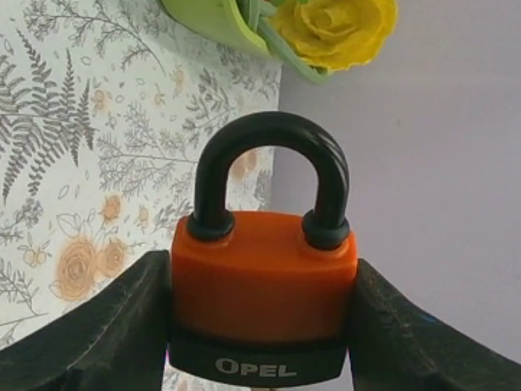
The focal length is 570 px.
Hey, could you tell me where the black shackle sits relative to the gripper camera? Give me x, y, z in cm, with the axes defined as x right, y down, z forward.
(0.1, -1.4, 11.1)
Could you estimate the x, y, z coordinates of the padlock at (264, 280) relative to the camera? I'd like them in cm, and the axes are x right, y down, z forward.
(0.0, 1.7, 12.5)
